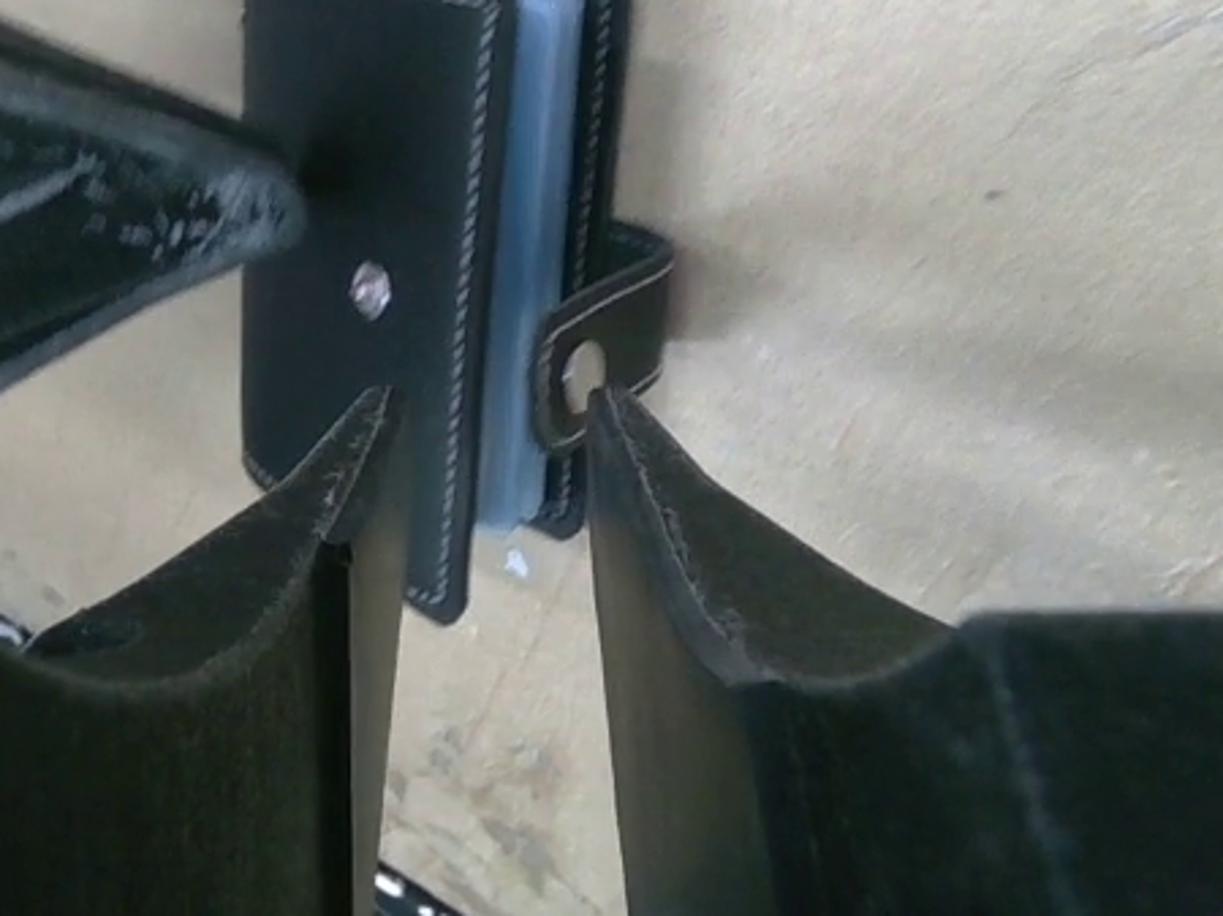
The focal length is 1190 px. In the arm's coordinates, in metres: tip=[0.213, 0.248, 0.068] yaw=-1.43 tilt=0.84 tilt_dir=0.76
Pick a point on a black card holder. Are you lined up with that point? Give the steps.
Black card holder: pixel (379, 23)
Where the gripper would land if it went straight down: (663, 322)
Error right in the picture ~ -0.040 m
Error up in the picture ~ 0.046 m
Picture right, in the arm's axes = (cos(yaw), sin(yaw)) = (cos(-1.43), sin(-1.43)) = (0.140, -0.990)
Picture up, in the arm's axes = (-sin(yaw), cos(yaw)) = (0.990, 0.140)
Move = error right * picture right + error up * picture up = -0.040 * (0.140, -0.990) + 0.046 * (0.990, 0.140) = (0.040, 0.046) m
New position = tip + move = (0.213, 0.248) + (0.040, 0.046) = (0.253, 0.294) m
Length of the move = sqrt(0.040**2 + 0.046**2) = 0.061 m
Lined up (within 0.02 m)? 0.061 >= 0.02, so no
